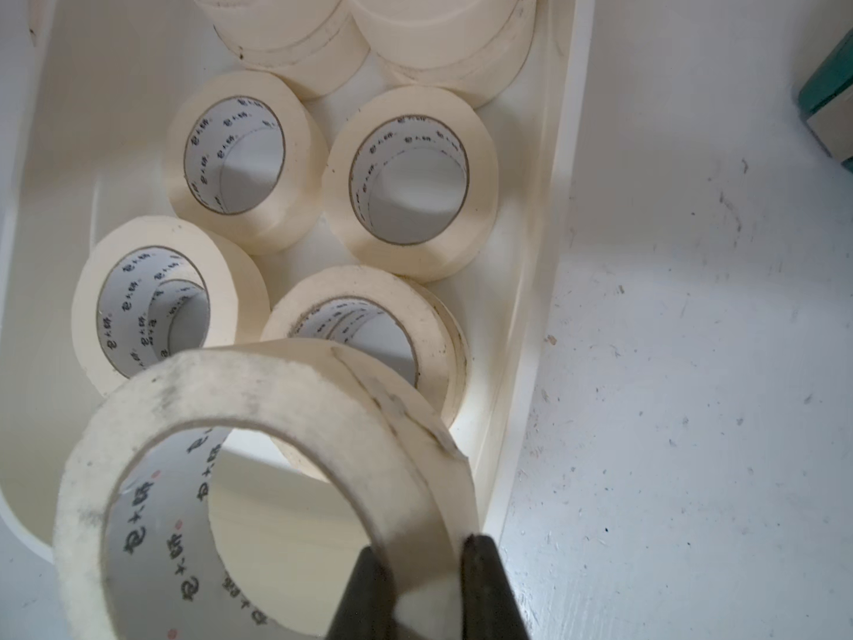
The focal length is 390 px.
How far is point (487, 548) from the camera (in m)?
0.089
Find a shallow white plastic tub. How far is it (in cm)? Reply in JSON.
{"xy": [130, 54], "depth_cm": 28.6}
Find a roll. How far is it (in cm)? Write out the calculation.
Location: (423, 242)
Edge pixels: (330, 153), (496, 206)
Span in the image = √((496 - 330)² + (206 - 153)²) = 174 px
Physical span ≈ 11.6 cm
Depth = focal length × physical span / span in the image = 390 × 11.6 / 174 = 26.0 cm
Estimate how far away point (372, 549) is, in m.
0.082
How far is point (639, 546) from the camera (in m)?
0.258
